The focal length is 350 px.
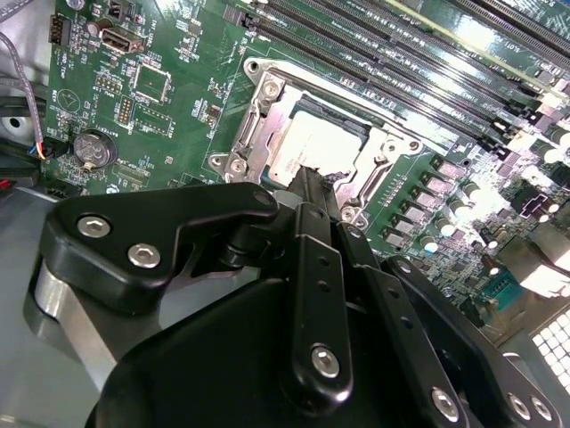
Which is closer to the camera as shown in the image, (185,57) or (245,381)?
(245,381)

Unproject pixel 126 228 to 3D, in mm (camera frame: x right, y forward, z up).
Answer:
(-34, 76, -4)

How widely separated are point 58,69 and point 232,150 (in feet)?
0.321

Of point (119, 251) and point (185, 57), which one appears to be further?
point (185, 57)

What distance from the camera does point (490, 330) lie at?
22.5 cm

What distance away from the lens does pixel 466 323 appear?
102 millimetres

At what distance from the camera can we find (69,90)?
18.6 centimetres

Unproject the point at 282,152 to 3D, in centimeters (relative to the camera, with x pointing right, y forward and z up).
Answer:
(-0.1, 18.9, 3.2)

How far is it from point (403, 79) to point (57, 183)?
0.678 feet

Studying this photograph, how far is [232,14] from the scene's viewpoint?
0.535 feet

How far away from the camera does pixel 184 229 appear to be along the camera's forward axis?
0.086 meters

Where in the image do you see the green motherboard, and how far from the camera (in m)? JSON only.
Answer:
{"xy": [161, 124], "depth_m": 0.192}

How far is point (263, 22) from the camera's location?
0.528 feet

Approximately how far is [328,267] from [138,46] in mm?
146

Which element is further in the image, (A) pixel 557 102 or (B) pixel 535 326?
(B) pixel 535 326

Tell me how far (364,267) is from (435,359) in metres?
0.032

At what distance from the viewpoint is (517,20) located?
15.2 centimetres

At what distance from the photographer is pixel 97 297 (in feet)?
0.227
